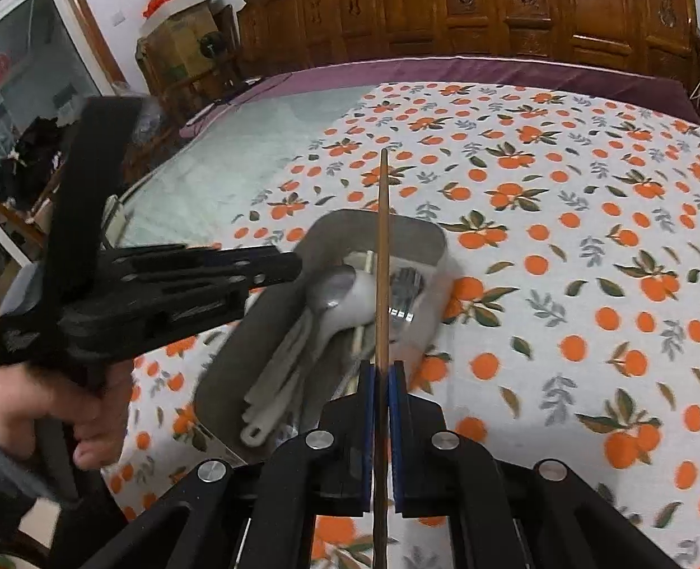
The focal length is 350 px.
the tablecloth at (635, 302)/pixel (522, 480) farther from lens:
the tablecloth at (635, 302)
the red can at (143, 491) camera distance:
not in frame
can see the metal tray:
yes
